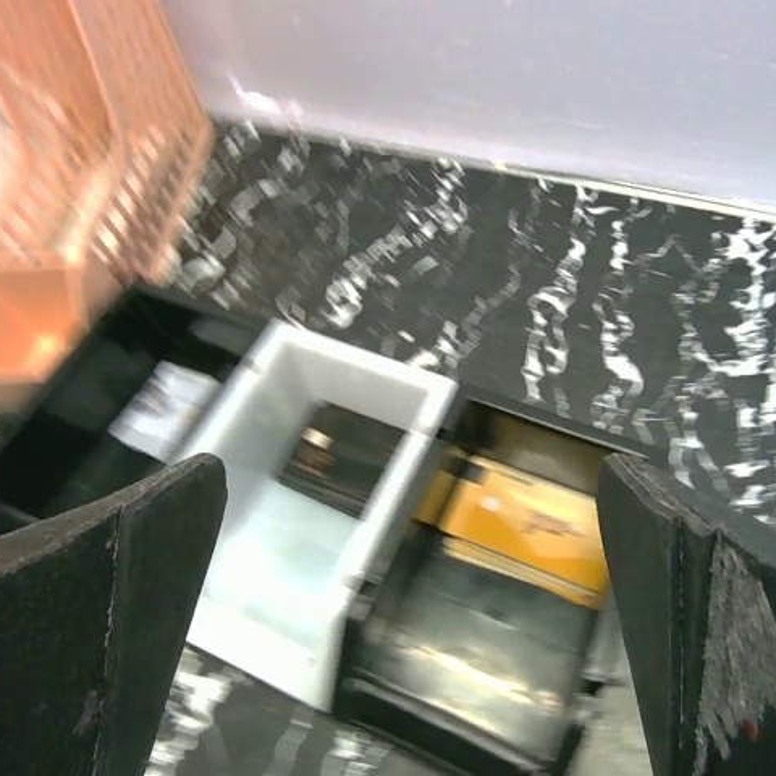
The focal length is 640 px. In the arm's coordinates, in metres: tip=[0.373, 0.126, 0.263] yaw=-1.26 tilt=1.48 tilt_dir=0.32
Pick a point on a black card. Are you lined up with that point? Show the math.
Black card: pixel (340, 456)
Where the gripper would land if lowered straight down: (468, 670)
Gap right in the picture ≈ -0.078 m
Gap up in the picture ≈ 0.130 m
Picture right, in the arm's axes = (cos(yaw), sin(yaw)) = (cos(-1.26), sin(-1.26)) = (0.306, -0.952)
Picture up, in the arm's axes = (-sin(yaw), cos(yaw)) = (0.952, 0.306)
Move = gap right × picture right + gap up × picture up = -0.078 × (0.306, -0.952) + 0.130 × (0.952, 0.306) = (0.100, 0.114) m
New position = tip + move = (0.373, 0.126) + (0.100, 0.114) = (0.473, 0.240) m
Length of the move = √(0.100² + 0.114²) = 0.152 m
Lined up (within 0.02 m)? 0.152 ≥ 0.02, so no
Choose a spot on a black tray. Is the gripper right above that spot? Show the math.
Black tray: pixel (57, 459)
Where the gripper would land if lowered straight down: (468, 670)
Gap right in the picture ≈ -0.258 m
Gap up in the picture ≈ 0.127 m
Picture right, in the arm's axes = (cos(yaw), sin(yaw)) = (cos(-1.26), sin(-1.26)) = (0.306, -0.952)
Picture up, in the arm's axes = (-sin(yaw), cos(yaw)) = (0.952, 0.306)
Move = gap right × picture right + gap up × picture up = -0.258 × (0.306, -0.952) + 0.127 × (0.952, 0.306) = (0.042, 0.284) m
New position = tip + move = (0.373, 0.126) + (0.042, 0.284) = (0.415, 0.410) m
Length of the move = √(0.042² + 0.284²) = 0.287 m
Lined up (within 0.02 m)? 0.287 ≥ 0.02, so no
